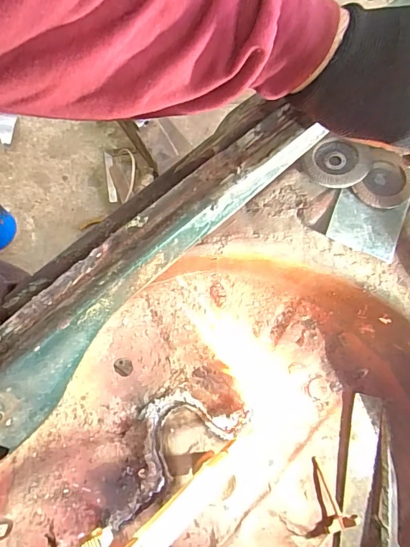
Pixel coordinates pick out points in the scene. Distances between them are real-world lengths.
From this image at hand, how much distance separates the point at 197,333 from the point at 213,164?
39.1 cm

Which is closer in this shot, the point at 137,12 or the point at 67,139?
the point at 137,12

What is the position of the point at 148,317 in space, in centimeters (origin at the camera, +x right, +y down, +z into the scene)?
(-8.7, 6.7, 62.9)

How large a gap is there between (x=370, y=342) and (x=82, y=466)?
1.468 ft

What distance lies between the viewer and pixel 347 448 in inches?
23.01

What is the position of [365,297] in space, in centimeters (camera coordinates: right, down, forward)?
(20.9, 3.1, 53.8)

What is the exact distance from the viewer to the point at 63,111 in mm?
248

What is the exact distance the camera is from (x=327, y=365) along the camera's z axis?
24.75 inches

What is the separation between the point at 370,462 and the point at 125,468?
341 mm

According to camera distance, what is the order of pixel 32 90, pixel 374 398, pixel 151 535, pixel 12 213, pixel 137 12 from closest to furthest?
pixel 137 12, pixel 32 90, pixel 151 535, pixel 374 398, pixel 12 213

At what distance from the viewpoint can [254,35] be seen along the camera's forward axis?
0.21 metres

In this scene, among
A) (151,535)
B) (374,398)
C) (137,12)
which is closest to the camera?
(137,12)

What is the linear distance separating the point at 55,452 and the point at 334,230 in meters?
0.48

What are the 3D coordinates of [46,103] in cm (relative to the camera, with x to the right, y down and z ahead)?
(-9.1, -9.8, 23.8)

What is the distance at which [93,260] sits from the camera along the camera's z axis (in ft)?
0.85

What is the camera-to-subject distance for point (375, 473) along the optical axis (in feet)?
1.89

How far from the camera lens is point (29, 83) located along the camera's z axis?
0.723ft

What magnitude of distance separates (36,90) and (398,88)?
203 mm

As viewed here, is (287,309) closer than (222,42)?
No

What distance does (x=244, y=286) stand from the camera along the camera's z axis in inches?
24.74

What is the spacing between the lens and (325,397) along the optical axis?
24.32 inches

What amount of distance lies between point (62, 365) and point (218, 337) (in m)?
0.39

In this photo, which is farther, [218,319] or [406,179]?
[218,319]
